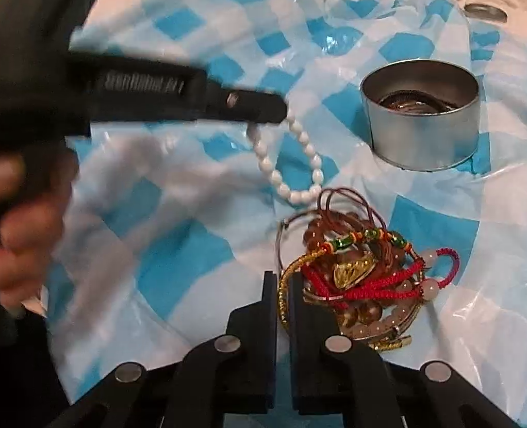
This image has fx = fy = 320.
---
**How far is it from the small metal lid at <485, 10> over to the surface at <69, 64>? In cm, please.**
I get 74 centimeters.

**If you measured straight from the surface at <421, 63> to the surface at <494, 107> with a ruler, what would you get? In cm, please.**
That's roughly 8 centimeters.

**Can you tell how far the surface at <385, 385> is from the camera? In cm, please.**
Its depth is about 6 centimeters.

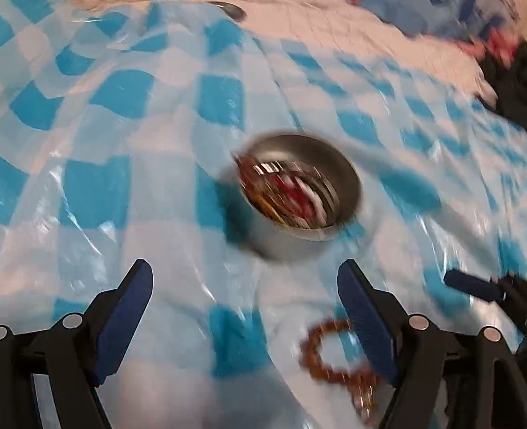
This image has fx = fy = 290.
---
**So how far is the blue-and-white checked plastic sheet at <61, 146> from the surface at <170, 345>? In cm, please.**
Somewhere around 16 centimeters.

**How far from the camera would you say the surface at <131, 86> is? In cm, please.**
Its depth is about 22 centimeters.

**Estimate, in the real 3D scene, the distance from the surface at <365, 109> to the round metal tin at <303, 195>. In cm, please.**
Roughly 20 centimeters in a straight line.

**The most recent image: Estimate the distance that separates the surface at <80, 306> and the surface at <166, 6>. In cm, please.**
It comes to 38 centimeters.

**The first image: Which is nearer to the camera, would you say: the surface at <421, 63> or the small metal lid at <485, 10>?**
The surface at <421, 63>, it seems.

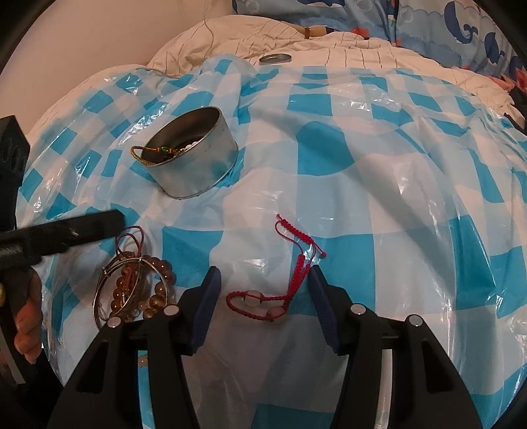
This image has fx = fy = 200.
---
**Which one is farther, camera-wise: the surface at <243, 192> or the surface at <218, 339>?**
The surface at <243, 192>, it's more distant.

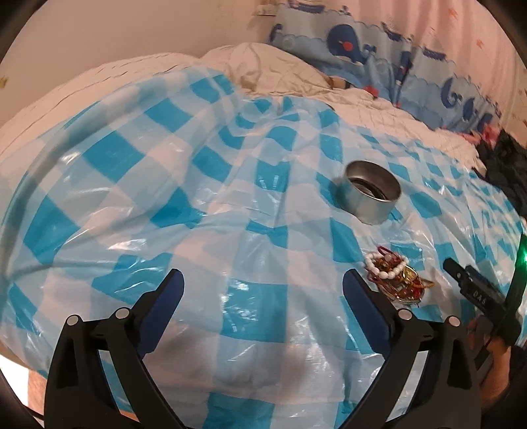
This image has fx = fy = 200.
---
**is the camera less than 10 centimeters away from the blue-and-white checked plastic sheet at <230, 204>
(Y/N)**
N

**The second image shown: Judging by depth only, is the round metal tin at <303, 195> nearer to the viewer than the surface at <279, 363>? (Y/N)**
N

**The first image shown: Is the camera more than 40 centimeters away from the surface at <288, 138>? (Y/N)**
N

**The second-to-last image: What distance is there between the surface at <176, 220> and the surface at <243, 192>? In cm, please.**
The distance is about 7 centimeters.

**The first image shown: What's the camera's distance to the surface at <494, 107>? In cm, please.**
22 centimeters.

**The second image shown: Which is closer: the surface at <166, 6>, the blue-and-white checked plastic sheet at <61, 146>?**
The blue-and-white checked plastic sheet at <61, 146>.

